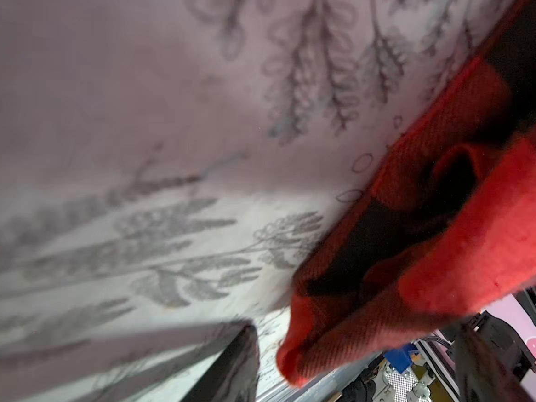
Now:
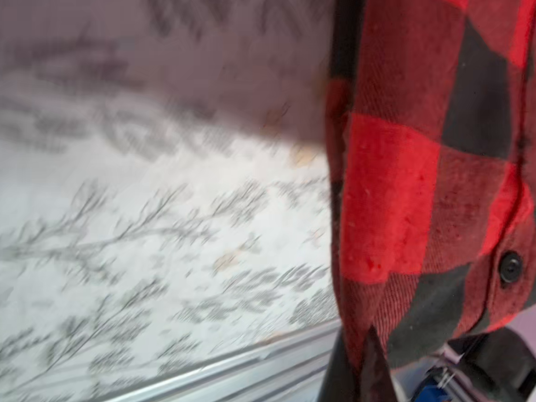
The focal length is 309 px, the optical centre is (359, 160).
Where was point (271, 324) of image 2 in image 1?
hidden
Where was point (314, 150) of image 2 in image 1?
hidden
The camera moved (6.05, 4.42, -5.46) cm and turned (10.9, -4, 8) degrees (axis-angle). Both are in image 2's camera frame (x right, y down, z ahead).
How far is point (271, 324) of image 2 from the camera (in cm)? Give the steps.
Match in image 1: hidden, so can't triangulate
Depth ≈ 22.6 cm
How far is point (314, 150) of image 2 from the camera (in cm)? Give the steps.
Match in image 1: hidden, so can't triangulate
Depth ≈ 17.6 cm
